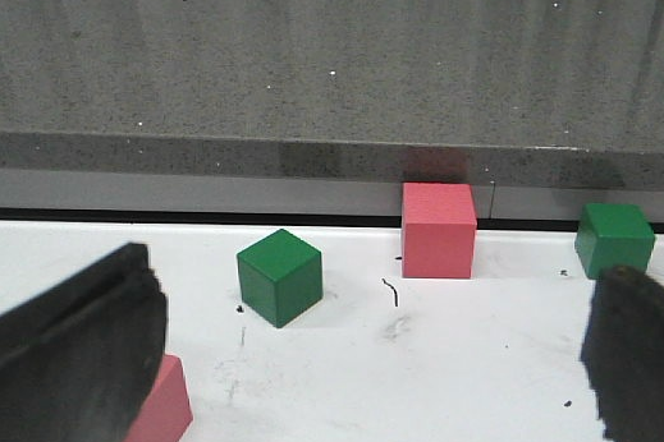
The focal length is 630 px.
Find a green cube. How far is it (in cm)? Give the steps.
Position in the image: (280, 267)
Edge pixels: (244, 300), (317, 250)
Size in the image = √((317 − 244)² + (300 − 250)²) = 88 px
Physical size ≈ 7.0 cm
Depth = focal length × physical size ÷ size in the image = 630 × 7.0 ÷ 88 = 50.1 cm
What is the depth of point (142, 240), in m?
0.570
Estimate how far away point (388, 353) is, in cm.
46.9
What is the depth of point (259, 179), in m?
0.576
